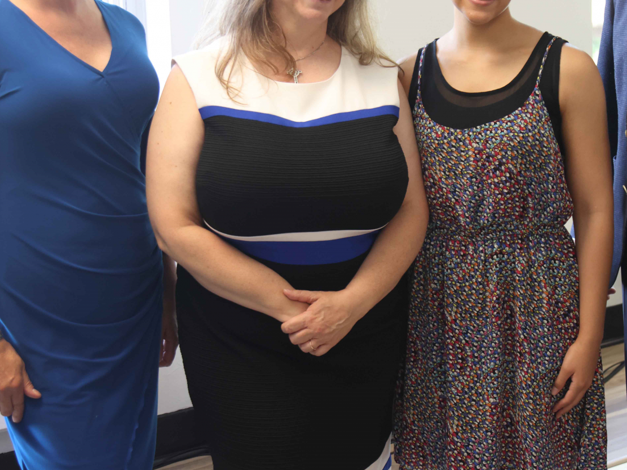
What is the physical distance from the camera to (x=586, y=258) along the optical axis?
5.54 feet

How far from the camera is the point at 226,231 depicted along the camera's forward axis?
1548 mm

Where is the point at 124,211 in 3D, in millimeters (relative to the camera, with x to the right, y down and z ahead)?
(-348, -46, 1693)

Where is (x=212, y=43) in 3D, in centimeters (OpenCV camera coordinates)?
(-19, -35, 165)

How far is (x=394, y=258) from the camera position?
160 centimetres

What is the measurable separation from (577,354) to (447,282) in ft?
0.91

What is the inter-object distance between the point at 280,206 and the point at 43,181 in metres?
0.42

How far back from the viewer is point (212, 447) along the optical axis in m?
1.69

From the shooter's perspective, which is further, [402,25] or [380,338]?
[402,25]

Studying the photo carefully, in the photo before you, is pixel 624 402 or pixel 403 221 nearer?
pixel 403 221

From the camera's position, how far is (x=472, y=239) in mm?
1667

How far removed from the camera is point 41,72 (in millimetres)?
1570

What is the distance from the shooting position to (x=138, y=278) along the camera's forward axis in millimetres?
1742

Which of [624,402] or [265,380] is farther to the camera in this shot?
[624,402]

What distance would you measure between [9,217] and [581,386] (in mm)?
1079

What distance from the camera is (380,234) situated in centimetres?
163

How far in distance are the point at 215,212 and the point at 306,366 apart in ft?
1.08

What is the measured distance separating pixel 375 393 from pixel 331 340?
0.20 metres

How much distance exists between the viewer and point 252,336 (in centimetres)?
160

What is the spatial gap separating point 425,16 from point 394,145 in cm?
171

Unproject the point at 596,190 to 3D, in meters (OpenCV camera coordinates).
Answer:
(0.54, -0.08, 1.66)
